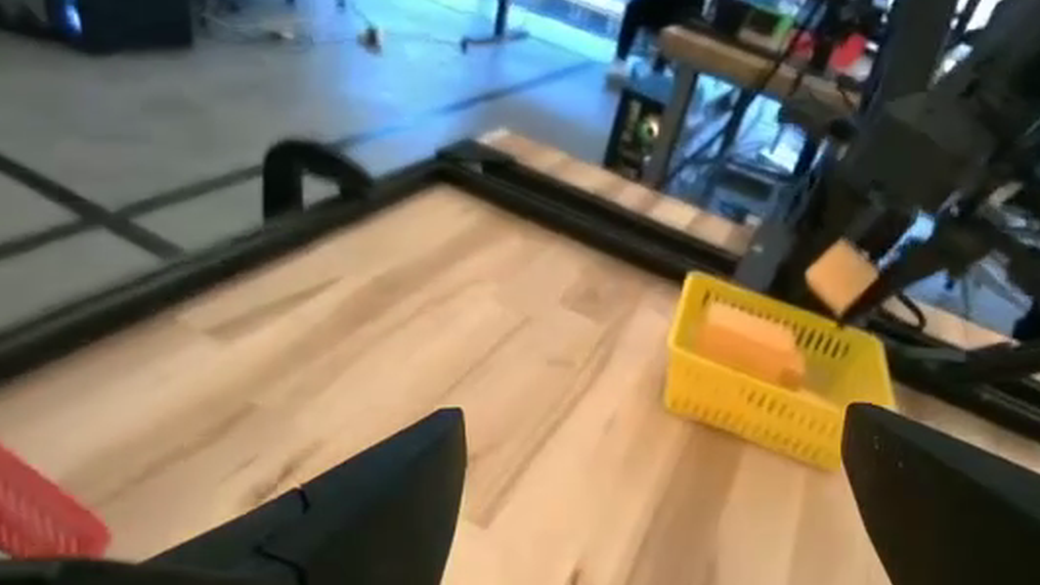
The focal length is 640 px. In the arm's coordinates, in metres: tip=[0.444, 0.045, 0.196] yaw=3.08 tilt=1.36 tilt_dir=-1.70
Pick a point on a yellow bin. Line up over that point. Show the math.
Yellow bin: pixel (779, 417)
Going straight down, the gripper lands: below the picture
Offset right in the picture ≈ 0.155 m
Offset up in the picture ≈ 0.229 m
Picture right, in the arm's axes = (cos(yaw), sin(yaw)) = (cos(3.08), sin(3.08)) = (-0.998, 0.062)
Picture up, in the arm's axes = (-sin(yaw), cos(yaw)) = (-0.062, -0.998)
Move = offset right × picture right + offset up × picture up = 0.155 × (-0.998, 0.062) + 0.229 × (-0.062, -0.998) = (-0.169, -0.219) m
Goal = tip + move = (0.444, 0.045) + (-0.169, -0.219) = (0.275, -0.174) m
Length of the move = √((-0.169)² + (-0.219)²) = 0.277 m
Lined up before the move (within 0.02 m)? 0.277 ≥ 0.02, so no
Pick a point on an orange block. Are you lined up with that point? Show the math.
Orange block: pixel (743, 341)
Going straight down, the gripper lands: below the picture
Offset right in the picture ≈ 0.130 m
Offset up in the picture ≈ 0.275 m
Picture right, in the arm's axes = (cos(yaw), sin(yaw)) = (cos(3.08), sin(3.08)) = (-0.998, 0.062)
Picture up, in the arm's axes = (-sin(yaw), cos(yaw)) = (-0.062, -0.998)
Move = offset right × picture right + offset up × picture up = 0.130 × (-0.998, 0.062) + 0.275 × (-0.062, -0.998) = (-0.147, -0.266) m
Goal = tip + move = (0.444, 0.045) + (-0.147, -0.266) = (0.297, -0.221) m
Length of the move = √((-0.147)² + (-0.266)²) = 0.304 m
Lined up (within 0.02 m)? 0.304 ≥ 0.02, so no
